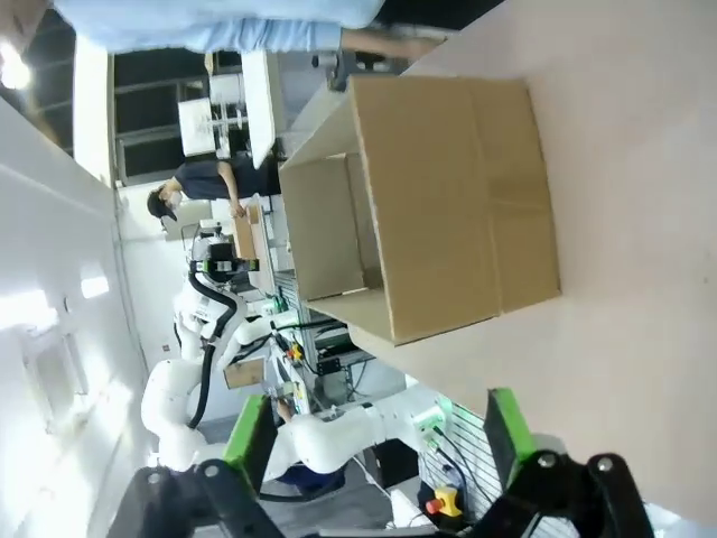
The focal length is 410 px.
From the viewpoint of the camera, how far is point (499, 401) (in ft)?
0.41

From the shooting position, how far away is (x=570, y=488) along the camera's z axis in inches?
3.34

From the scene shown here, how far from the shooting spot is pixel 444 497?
2.124 ft

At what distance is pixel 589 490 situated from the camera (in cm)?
8.2

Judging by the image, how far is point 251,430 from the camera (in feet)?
0.37

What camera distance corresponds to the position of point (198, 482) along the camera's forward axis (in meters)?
0.09

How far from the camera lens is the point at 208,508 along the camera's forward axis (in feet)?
0.28

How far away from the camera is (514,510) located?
3.07 inches

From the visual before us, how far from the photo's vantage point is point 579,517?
82 mm
